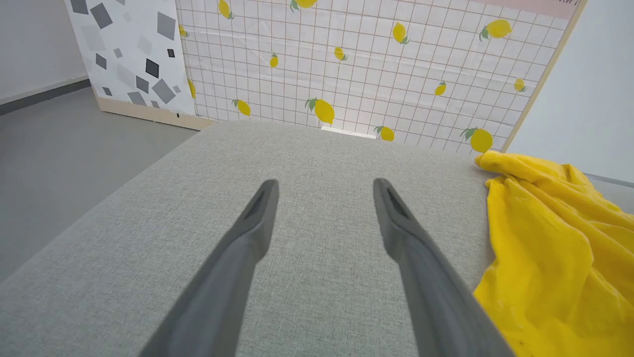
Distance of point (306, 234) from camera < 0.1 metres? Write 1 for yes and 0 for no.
0
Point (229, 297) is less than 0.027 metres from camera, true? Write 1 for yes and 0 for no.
0
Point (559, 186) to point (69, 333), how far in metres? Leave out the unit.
0.490
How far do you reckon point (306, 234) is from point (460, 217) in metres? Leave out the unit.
0.171
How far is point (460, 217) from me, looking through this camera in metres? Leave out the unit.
0.264
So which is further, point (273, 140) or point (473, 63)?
point (473, 63)
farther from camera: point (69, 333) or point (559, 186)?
point (559, 186)
